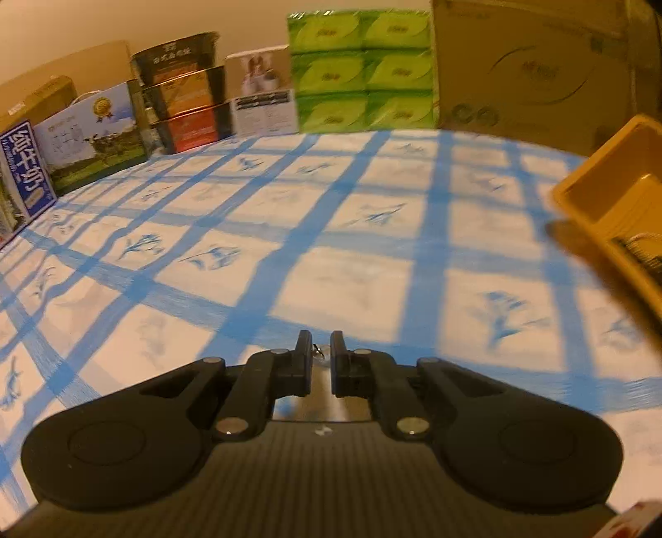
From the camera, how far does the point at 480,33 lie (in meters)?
0.368

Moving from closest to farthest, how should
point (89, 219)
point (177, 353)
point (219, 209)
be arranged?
point (177, 353) → point (219, 209) → point (89, 219)

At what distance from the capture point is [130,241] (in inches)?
12.22

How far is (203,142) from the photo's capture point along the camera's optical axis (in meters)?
0.609

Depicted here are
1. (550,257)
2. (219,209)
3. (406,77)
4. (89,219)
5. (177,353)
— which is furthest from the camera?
(406,77)

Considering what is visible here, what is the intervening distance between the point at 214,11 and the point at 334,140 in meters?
1.078

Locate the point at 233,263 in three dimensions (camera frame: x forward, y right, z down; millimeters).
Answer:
(258, -76, 1)

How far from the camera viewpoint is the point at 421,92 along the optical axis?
0.488 meters

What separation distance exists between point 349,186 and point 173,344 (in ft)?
0.841

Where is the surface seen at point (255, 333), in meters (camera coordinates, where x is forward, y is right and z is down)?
(0.197, -0.044, 0.047)

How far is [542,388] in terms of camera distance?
137 millimetres

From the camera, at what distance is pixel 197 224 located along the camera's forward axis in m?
0.321

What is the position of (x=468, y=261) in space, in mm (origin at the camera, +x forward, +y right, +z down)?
(232, 119, -1)

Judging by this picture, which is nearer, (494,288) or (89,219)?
(494,288)

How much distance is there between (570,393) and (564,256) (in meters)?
0.145

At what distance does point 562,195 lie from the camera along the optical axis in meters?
0.221

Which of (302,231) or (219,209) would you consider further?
(219,209)

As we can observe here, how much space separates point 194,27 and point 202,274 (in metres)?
1.391

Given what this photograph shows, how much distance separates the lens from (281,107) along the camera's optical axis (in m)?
0.539

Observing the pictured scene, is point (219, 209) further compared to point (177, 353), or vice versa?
point (219, 209)

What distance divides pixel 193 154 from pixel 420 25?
502 mm

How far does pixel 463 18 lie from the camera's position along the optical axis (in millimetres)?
363

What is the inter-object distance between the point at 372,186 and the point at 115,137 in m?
0.587
